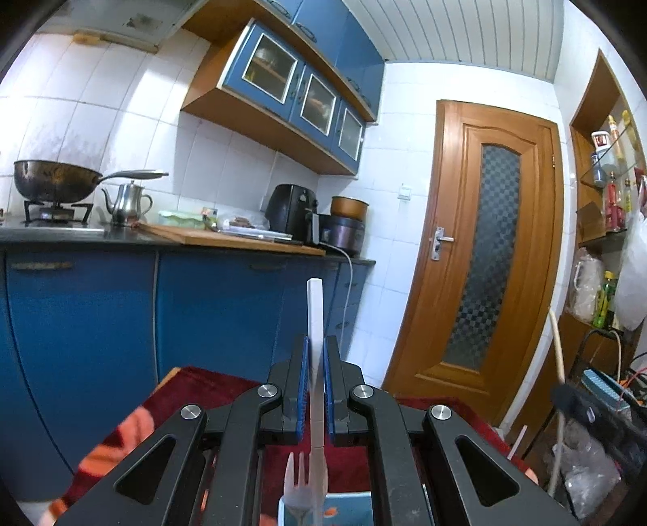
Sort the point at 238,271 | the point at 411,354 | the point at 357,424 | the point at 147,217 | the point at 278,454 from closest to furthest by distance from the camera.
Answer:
the point at 357,424 → the point at 278,454 → the point at 238,271 → the point at 147,217 → the point at 411,354

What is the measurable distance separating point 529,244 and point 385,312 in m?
0.966

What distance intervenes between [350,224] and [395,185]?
0.411m

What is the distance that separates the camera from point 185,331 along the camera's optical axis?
572mm

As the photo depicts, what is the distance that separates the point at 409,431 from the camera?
63mm

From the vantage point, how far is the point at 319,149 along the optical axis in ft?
3.866

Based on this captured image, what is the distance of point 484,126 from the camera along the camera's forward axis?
1027 millimetres

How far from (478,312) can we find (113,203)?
1745 mm

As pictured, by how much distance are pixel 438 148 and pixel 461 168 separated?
18.9 cm

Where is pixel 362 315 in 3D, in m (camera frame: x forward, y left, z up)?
(1.558, -0.279, -0.246)

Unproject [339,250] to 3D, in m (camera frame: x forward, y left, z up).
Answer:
(1.204, -0.105, 0.127)

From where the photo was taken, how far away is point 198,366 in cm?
62.5

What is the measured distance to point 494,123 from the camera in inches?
39.06

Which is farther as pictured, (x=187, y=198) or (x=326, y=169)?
(x=326, y=169)

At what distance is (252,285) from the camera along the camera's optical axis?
29.38 inches

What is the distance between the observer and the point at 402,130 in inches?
53.45

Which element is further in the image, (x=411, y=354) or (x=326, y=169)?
(x=326, y=169)

